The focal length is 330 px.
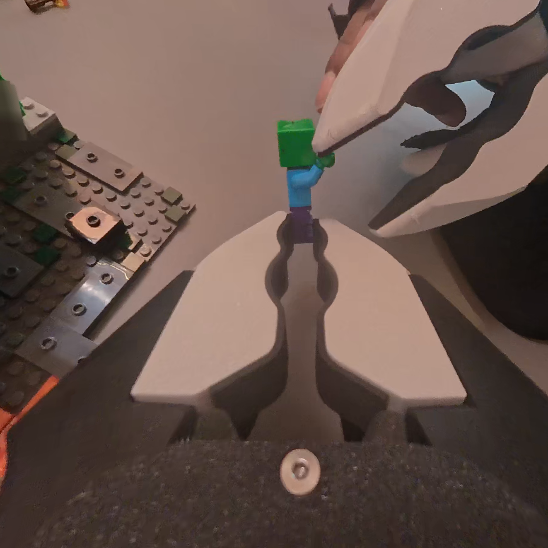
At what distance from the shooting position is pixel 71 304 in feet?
0.50

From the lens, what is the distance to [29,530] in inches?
2.09

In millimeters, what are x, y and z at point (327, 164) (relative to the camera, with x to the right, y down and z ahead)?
(18, -36, 105)

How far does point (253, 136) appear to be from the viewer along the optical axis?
8.32 inches

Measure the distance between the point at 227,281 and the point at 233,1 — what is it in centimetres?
28.1

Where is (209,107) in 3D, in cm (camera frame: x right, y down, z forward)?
(-4.1, -11.0, 21.3)

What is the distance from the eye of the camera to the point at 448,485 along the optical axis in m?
0.05

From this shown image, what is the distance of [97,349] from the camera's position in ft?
0.25

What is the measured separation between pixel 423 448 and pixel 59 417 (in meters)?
0.06

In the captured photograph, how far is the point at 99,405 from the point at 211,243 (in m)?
0.12

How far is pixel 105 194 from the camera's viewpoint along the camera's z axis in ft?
0.57

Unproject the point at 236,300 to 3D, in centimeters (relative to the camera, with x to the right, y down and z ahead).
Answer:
(-0.9, 0.6, 8.7)

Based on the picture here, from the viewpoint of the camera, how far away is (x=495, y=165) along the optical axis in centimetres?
10.0

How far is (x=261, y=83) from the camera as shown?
0.23 metres

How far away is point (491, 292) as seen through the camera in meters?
0.19
